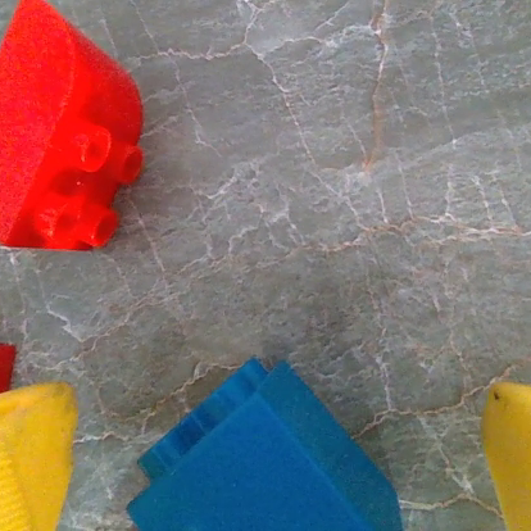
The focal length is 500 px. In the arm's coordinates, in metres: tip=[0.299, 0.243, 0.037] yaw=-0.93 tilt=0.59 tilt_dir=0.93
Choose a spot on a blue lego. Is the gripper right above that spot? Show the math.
Blue lego: pixel (293, 475)
Going straight down, the gripper lands at: (280, 407)
Offset right in the picture ≈ 0.004 m
Offset up in the picture ≈ -0.008 m
Picture right, in the arm's axes = (cos(yaw), sin(yaw)) = (cos(-0.93), sin(-0.93)) = (0.598, -0.802)
Picture up, in the arm's axes = (-sin(yaw), cos(yaw)) = (0.802, 0.598)
Move = offset right × picture right + offset up × picture up = 0.004 × (0.598, -0.802) + (-0.008) × (0.802, 0.598) = (-0.004, -0.008) m
Target = tip + move = (0.299, 0.243) + (-0.004, -0.008) = (0.295, 0.235) m
Length of the move = √((-0.004)² + (-0.008)²) = 0.009 m
Lined up (within 0.02 m)? 0.009 < 0.02, so yes
